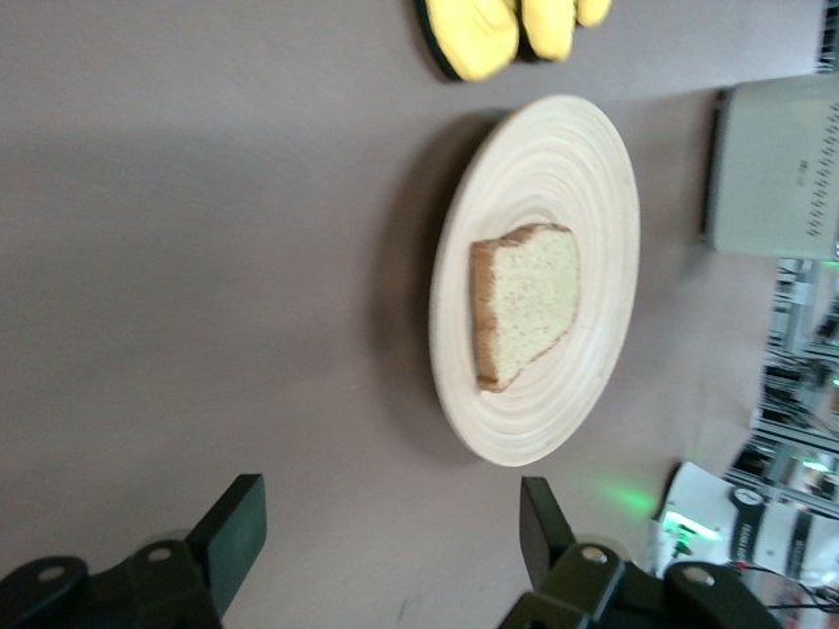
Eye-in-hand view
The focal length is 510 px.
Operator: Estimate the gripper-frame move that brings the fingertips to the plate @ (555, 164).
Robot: right by 0.118 m, up by 0.167 m and forward by 0.267 m
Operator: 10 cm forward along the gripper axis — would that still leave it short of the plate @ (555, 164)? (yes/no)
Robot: yes
